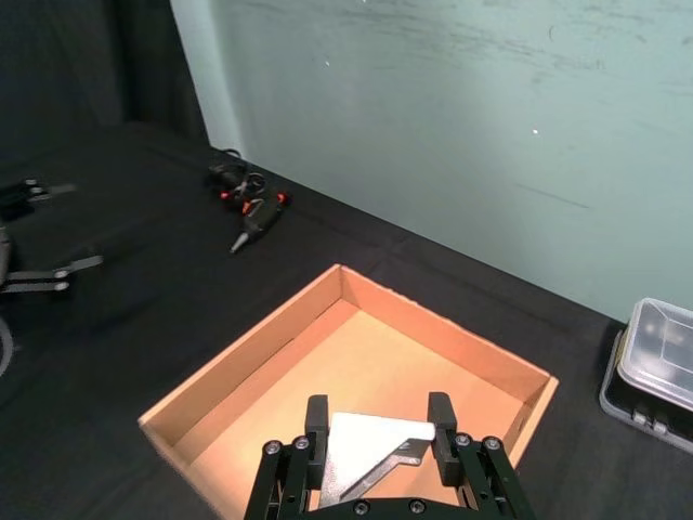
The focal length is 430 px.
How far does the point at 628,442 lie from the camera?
301 mm

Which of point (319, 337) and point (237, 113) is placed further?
point (237, 113)

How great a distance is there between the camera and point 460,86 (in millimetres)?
648

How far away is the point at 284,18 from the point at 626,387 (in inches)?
32.04

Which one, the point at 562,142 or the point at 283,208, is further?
the point at 562,142

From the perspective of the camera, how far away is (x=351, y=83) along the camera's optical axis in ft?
2.565

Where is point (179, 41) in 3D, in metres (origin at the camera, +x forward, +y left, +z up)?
(0.885, 0.348, 0.460)

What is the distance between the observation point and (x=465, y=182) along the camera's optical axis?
731 mm

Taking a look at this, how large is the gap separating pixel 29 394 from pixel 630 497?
1.441 ft

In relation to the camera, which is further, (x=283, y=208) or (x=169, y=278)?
(x=283, y=208)

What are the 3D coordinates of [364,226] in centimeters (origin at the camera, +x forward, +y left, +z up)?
(50.3, -2.2, 4.0)

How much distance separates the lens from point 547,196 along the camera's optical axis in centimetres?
64.9

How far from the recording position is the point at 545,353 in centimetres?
36.1

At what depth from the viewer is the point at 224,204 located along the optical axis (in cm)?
54.3

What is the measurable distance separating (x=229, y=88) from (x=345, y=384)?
90.3 cm

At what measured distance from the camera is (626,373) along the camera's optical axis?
292 mm

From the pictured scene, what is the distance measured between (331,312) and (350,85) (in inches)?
21.20

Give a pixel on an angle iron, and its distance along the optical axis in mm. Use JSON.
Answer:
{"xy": [368, 444], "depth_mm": 145}
